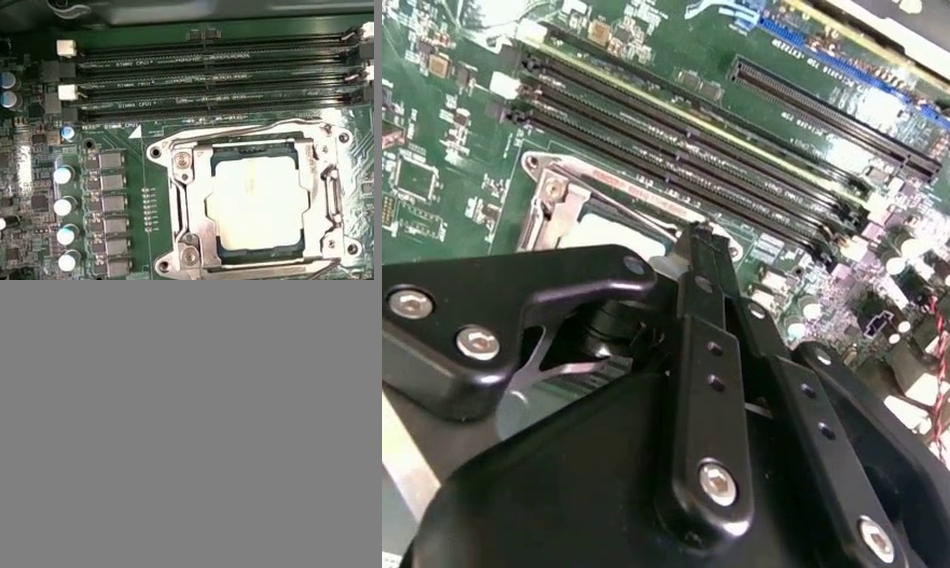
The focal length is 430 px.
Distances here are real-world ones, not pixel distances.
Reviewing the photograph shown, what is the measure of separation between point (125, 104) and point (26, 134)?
0.165ft

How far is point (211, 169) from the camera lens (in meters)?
0.20

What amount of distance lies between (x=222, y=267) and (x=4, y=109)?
0.13 metres

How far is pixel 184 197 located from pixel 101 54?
0.262 feet

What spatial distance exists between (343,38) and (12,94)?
0.16 meters

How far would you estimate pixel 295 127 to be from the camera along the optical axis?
0.691ft

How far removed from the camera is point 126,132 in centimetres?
21.1

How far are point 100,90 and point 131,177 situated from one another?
0.145 ft

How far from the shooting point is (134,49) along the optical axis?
0.21 meters

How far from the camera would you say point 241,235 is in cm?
20.2

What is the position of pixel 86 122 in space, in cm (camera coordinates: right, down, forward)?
(-4.7, -0.8, 20.5)

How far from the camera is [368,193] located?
21.2cm

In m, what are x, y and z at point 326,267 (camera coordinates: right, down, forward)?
(0.069, 0.063, 0.207)

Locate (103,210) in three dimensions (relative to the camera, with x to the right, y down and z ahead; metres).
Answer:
(-0.039, 0.033, 0.203)

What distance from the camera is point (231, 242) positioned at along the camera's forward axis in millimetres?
202

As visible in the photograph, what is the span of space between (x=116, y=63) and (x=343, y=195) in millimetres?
131

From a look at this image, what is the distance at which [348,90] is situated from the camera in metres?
0.21

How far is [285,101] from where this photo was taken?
8.31 inches
